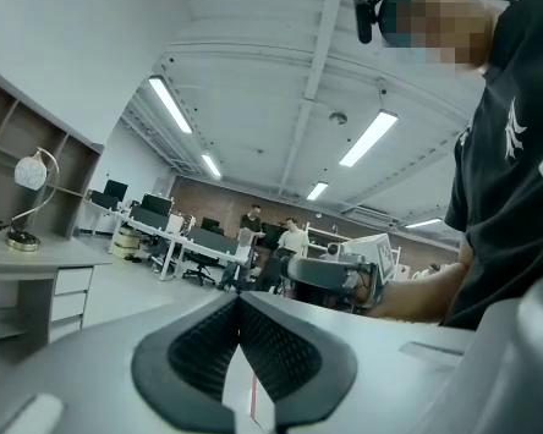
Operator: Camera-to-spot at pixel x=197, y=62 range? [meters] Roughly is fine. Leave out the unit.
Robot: 1.7
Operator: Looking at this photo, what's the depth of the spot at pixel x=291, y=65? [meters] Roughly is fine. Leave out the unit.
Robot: 1.7
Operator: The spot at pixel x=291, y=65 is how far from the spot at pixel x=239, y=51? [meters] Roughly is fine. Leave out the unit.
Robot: 0.6
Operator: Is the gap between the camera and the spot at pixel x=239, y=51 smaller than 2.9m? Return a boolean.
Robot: True
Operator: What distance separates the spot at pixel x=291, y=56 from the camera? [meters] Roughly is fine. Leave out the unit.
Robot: 1.5
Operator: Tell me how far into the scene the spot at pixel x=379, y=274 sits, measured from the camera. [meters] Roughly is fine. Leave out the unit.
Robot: 0.3
